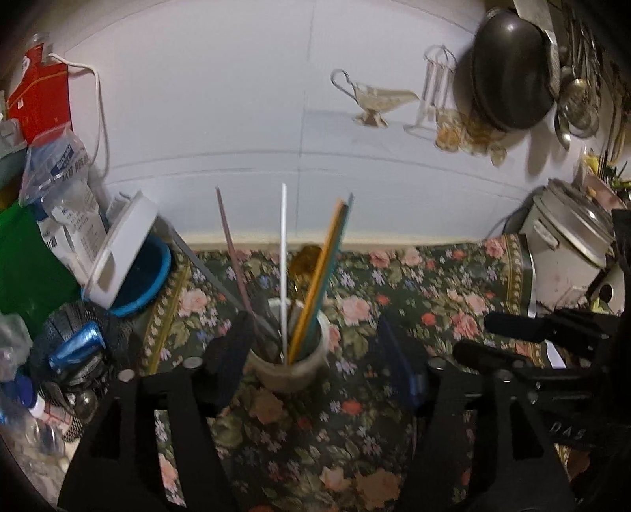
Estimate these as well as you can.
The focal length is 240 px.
1. Estimate how far from the lens the spot at x=327, y=192 is.
A. 77 cm
B. 20 cm
C. 39 cm
D. 152 cm
C. 39 cm
2. Check whether the distance from the camera to the spot at x=370, y=225 is below 20 cm.
A. Yes
B. No
B. No
3. How far away does the spot at x=206, y=141 sit from the point where this was shot?
A. 30 cm
B. 15 cm
A. 30 cm
4. Compare the spot at x=341, y=157 with the spot at x=279, y=454: which one is closer to the camera?
A. the spot at x=341, y=157
B. the spot at x=279, y=454
B. the spot at x=279, y=454
5. What's the depth to the spot at x=270, y=408?
A. 25 cm
B. 12 cm
A. 25 cm
6. Tell me the distance from the viewpoint to the spot at x=341, y=360.
A. 99 cm
B. 18 cm
C. 31 cm
D. 55 cm
C. 31 cm
7. Find the real distance, not the image one, between the spot at x=341, y=360 and the spot at x=270, y=408.
A. 7 cm
B. 12 cm
B. 12 cm
8. Estimate the real-world distance between the spot at x=341, y=157 and the spot at x=327, y=192.
A. 6 cm
B. 2 cm
C. 3 cm
D. 1 cm
A. 6 cm
